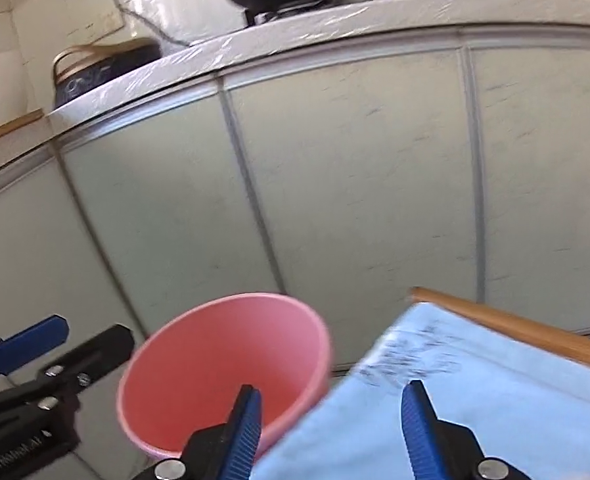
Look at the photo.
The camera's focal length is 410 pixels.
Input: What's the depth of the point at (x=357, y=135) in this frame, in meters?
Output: It's about 0.646m away.
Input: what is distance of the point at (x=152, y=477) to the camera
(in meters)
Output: Around 0.069m.
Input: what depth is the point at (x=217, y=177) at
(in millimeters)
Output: I'd estimate 715mm.
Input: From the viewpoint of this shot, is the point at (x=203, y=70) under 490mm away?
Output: no
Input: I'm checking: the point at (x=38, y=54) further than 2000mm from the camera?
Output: no
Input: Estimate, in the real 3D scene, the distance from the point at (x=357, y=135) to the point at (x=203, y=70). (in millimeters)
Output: The distance is about 275mm.
